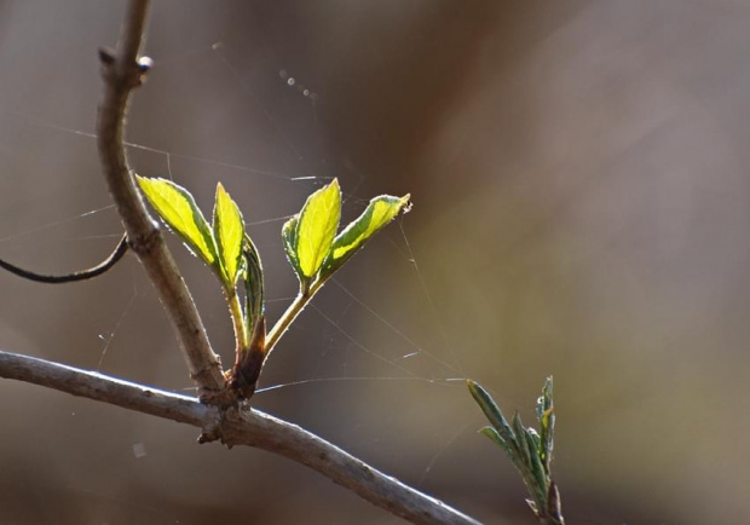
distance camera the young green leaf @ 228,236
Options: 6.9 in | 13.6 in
6.9 in
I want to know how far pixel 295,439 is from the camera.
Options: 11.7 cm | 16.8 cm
16.8 cm
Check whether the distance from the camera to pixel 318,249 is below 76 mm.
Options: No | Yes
No
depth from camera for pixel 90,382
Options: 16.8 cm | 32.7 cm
16.8 cm
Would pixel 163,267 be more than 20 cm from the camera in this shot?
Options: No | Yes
No
